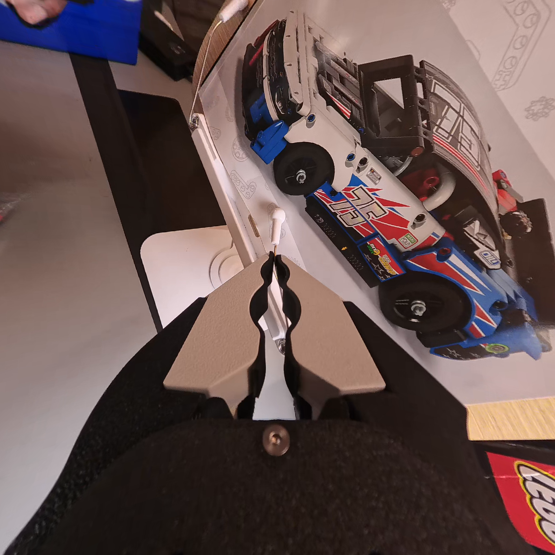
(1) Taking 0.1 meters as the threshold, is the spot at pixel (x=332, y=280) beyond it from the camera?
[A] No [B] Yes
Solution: [B]
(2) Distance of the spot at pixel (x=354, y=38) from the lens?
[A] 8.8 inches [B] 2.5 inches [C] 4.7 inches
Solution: [C]
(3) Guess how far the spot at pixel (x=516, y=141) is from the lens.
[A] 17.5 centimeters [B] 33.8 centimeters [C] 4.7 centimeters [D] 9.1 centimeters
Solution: [D]
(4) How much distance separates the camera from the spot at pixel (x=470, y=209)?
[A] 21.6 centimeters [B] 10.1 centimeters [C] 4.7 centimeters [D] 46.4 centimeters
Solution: [B]
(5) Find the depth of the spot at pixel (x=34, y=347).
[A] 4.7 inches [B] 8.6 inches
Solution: [B]
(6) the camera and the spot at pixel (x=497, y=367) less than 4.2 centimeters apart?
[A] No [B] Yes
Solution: [A]
